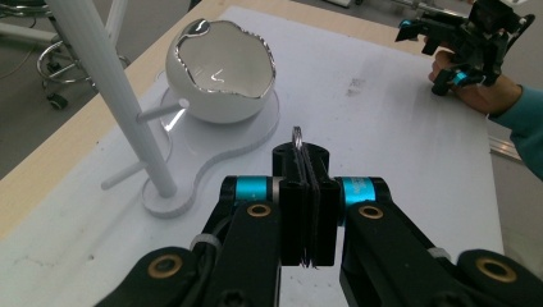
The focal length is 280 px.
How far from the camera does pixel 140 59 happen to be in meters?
0.487

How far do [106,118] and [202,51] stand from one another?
0.566 feet

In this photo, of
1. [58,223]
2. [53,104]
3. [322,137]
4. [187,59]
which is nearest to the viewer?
[58,223]

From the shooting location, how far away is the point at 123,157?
34.4 centimetres

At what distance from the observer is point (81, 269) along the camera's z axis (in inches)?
10.48

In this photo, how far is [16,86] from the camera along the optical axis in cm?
124.9

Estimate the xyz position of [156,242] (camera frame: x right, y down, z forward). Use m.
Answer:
(-0.119, 0.092, 0.288)

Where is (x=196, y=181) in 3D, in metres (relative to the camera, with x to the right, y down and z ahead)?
(-0.088, 0.032, 0.325)

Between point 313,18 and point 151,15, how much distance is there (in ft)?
4.755

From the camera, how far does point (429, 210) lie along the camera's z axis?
1.112ft

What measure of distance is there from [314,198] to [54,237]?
0.315 m

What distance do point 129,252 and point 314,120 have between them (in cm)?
28.5

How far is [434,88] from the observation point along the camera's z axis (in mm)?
462

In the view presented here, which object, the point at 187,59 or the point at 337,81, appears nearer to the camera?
the point at 187,59

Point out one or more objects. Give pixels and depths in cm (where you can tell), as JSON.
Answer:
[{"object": "bowl", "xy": [220, 70], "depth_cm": 37.8}, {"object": "post", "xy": [109, 90], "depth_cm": 18.1}, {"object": "ring", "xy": [297, 136]}]

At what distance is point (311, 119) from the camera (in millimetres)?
410

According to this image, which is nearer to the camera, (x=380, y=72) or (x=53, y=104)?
(x=380, y=72)

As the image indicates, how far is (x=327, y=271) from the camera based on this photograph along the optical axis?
0.941ft
